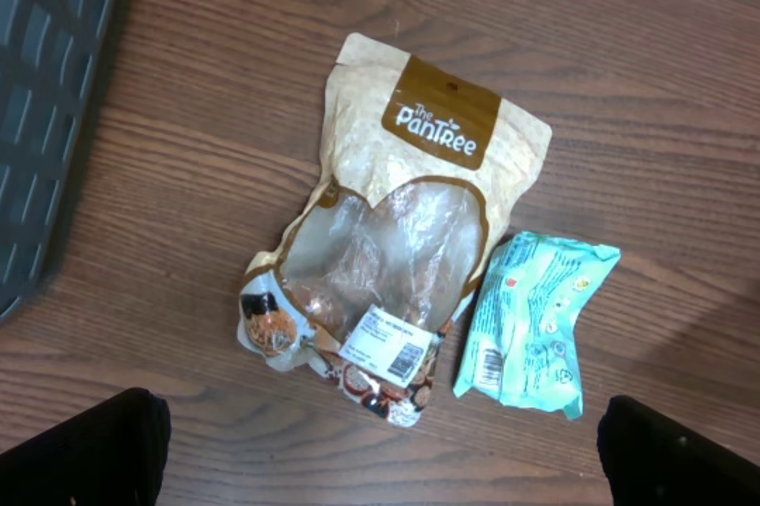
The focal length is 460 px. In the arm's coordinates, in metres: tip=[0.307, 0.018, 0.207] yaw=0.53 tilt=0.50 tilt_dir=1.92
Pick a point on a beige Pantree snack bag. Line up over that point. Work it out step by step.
Beige Pantree snack bag: at (355, 295)
Going straight down, the gripper lands at: (349, 320)
Gap right in the picture ≈ 0.003 m
Gap up in the picture ≈ 0.015 m
Picture right, in the arm's axes = (cos(yaw), sin(yaw)) = (cos(0.53), sin(0.53)) = (0.863, 0.506)
Picture up, in the arm's axes = (-sin(yaw), cos(yaw)) = (-0.506, 0.863)
Move = gap right · picture right + gap up · picture up = 0.003 · (0.863, 0.506) + 0.015 · (-0.506, 0.863) = (-0.005, 0.014) m
Target = tip + move = (0.307, 0.018) + (-0.005, 0.014) = (0.302, 0.032) m
Length of the move = √((-0.005)² + 0.014²) = 0.015 m
Lined up already (within 0.02 m)? 0.015 < 0.02, so yes
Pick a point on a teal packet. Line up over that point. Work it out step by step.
Teal packet: at (549, 271)
Going straight down, the gripper lands at: (349, 320)
Gap right in the picture ≈ 0.124 m
Gap up in the picture ≈ 0.031 m
Picture right, in the arm's axes = (cos(yaw), sin(yaw)) = (cos(0.53), sin(0.53)) = (0.863, 0.506)
Picture up, in the arm's axes = (-sin(yaw), cos(yaw)) = (-0.506, 0.863)
Move = gap right · picture right + gap up · picture up = 0.124 · (0.863, 0.506) + 0.031 · (-0.506, 0.863) = (0.091, 0.089) m
Target = tip + move = (0.307, 0.018) + (0.091, 0.089) = (0.398, 0.107) m
Length of the move = √(0.091² + 0.089²) = 0.127 m
Lined up already (within 0.02 m)? 0.127 ≥ 0.02, so no
